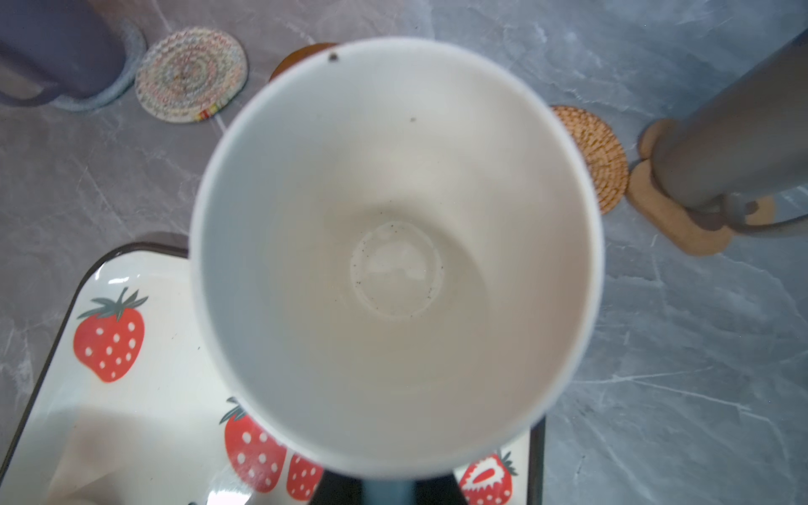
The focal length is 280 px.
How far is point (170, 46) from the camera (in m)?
0.286
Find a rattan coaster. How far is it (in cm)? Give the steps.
Location: (599, 144)
Edge pixels: (578, 108), (620, 199)
Span in the image = √((620 - 578)² + (199 - 108)²) = 100 px
True span ≈ 8.8 cm
Depth = focal length · true span / span in the image = 280 · 8.8 / 100 = 24.6 cm
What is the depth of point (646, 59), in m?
0.288
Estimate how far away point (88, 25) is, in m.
0.245
